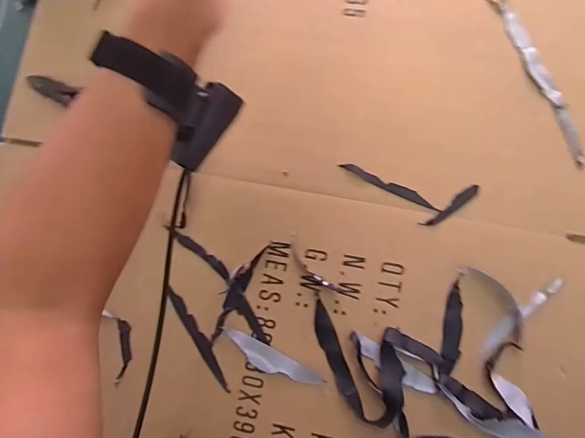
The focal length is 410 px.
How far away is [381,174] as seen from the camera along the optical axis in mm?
414

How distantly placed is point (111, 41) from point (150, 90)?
0.121 feet

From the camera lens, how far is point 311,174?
38.1 centimetres

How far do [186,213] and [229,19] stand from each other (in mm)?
181

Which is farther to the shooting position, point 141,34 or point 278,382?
point 278,382

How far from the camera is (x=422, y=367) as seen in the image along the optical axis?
0.34 m

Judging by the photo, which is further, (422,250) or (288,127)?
(288,127)

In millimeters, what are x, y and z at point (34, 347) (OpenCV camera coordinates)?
(-134, 67, 216)

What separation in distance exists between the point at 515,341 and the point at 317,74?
0.965ft

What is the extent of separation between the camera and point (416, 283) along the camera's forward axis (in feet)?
1.16

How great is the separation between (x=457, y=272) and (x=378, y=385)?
11.7 cm

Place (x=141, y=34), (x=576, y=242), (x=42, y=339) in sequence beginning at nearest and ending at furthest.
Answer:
(x=42, y=339)
(x=141, y=34)
(x=576, y=242)

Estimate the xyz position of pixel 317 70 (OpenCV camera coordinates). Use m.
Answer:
(0.024, -0.142, 0.394)

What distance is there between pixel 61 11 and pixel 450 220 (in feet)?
1.46

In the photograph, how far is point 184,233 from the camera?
0.38 metres

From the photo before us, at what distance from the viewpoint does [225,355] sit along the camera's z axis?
14.39 inches

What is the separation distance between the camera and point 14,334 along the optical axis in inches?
8.41

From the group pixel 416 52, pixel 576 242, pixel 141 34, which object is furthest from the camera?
pixel 416 52

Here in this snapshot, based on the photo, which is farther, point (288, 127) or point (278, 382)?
point (288, 127)

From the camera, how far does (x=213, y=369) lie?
0.37 metres

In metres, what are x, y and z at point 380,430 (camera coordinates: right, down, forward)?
(0.074, 0.177, 0.340)

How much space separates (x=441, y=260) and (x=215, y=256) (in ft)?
0.66

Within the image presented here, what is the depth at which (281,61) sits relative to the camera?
38.6cm
